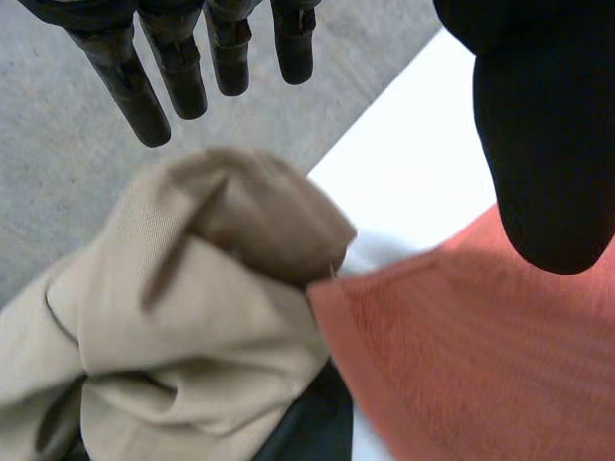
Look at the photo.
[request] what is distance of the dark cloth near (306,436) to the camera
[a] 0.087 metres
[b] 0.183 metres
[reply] b
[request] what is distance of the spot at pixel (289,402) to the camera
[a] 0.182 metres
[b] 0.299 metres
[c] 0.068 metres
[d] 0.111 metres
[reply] a
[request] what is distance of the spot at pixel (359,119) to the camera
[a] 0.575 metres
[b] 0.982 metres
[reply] a
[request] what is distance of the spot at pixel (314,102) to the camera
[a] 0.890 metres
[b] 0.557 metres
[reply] b
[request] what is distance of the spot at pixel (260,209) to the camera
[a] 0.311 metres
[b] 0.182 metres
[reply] b
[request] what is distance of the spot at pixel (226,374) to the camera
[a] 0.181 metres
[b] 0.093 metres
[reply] a
